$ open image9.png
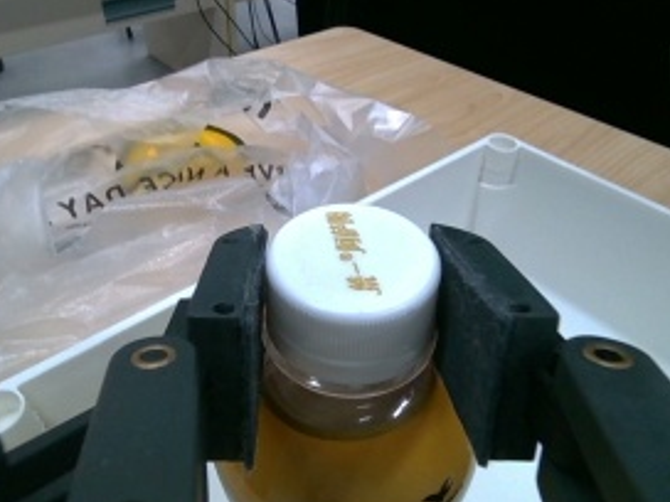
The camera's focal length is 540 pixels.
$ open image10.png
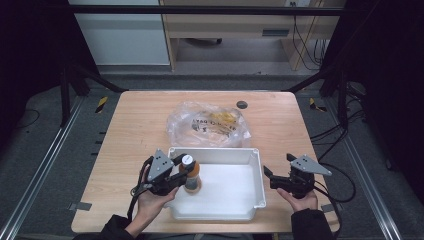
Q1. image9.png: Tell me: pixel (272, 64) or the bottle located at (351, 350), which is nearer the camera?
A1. bottle located at (351, 350)

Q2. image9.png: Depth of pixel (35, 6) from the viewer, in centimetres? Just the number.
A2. 124.2

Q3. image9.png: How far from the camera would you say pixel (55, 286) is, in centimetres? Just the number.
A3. 20.0

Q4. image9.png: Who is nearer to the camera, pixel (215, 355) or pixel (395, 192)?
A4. pixel (215, 355)

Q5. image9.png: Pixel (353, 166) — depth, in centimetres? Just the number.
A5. 34.9

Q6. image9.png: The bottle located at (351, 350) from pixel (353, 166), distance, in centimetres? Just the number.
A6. 27.9

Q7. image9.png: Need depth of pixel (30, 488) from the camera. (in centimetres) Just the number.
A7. 6.1

